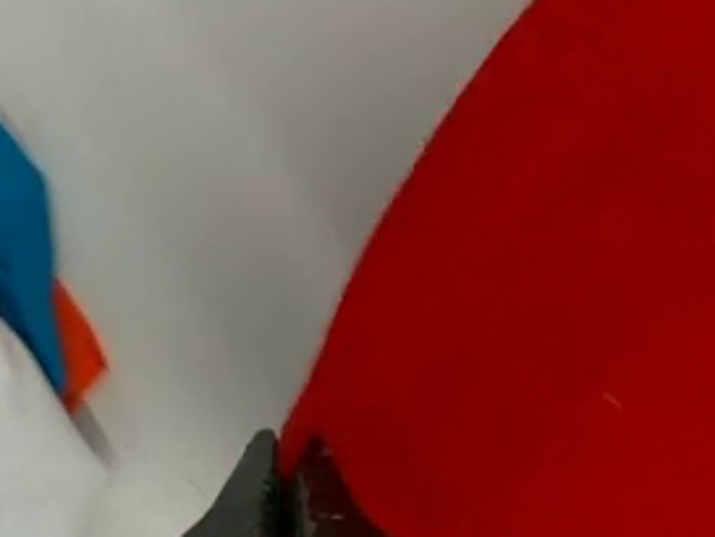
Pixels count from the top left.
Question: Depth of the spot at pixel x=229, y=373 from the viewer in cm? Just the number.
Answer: 49.7

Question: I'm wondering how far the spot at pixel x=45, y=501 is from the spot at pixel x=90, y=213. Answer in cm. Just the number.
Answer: 14.7

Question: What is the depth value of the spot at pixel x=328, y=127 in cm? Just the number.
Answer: 49.2

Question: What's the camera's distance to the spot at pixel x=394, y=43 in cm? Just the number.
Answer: 48.7

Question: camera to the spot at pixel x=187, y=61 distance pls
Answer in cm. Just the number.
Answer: 51.1

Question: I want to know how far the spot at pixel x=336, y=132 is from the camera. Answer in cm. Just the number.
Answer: 49.1

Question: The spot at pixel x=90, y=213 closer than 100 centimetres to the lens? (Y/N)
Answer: Y

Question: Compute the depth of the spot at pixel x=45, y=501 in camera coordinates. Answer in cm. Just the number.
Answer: 47.2

